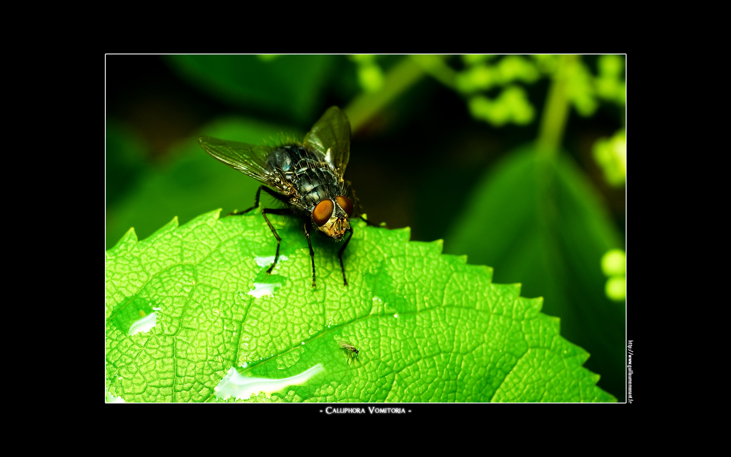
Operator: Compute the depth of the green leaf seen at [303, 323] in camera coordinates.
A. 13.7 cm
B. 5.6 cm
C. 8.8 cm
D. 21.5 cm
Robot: B
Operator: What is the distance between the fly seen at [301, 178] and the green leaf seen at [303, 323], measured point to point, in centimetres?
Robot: 1.4 cm
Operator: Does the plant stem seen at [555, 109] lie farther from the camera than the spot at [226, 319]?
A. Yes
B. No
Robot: A
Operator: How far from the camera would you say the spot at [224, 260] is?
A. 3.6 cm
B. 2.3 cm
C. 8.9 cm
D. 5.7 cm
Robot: D
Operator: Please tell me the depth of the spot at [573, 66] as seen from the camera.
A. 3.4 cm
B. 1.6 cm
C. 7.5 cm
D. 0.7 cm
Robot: C
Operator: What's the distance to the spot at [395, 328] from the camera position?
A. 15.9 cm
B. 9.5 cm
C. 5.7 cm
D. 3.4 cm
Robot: C
